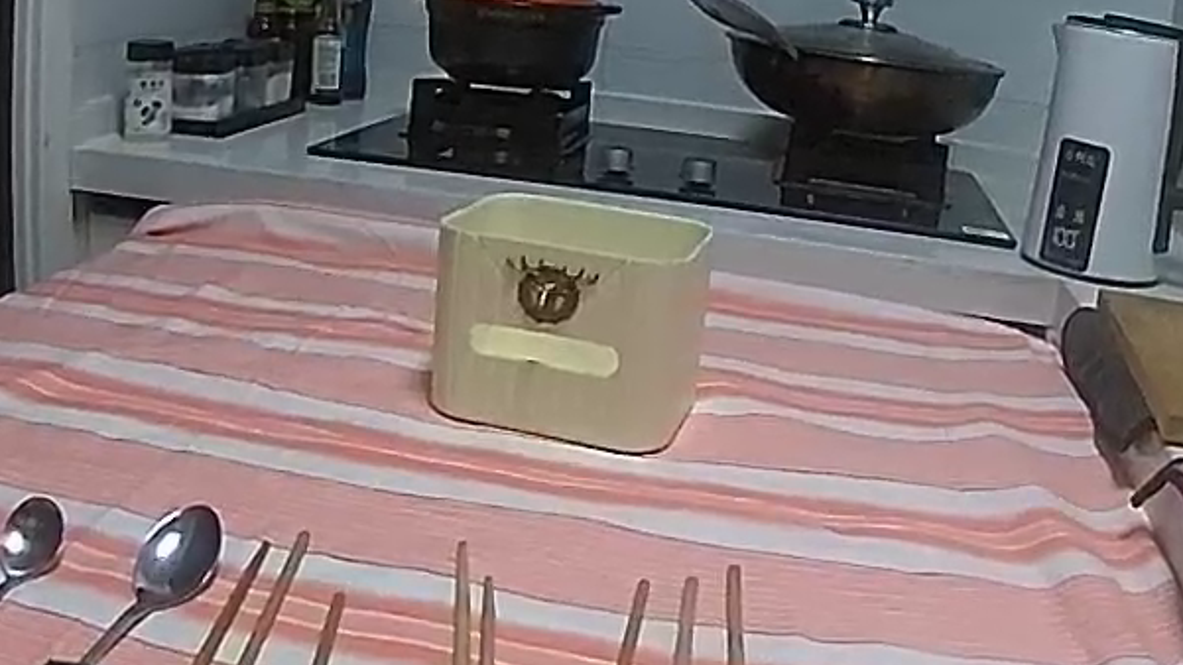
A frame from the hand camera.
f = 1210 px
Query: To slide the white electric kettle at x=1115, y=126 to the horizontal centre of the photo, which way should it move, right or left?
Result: left
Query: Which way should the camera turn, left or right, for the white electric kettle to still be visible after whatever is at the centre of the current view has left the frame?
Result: right
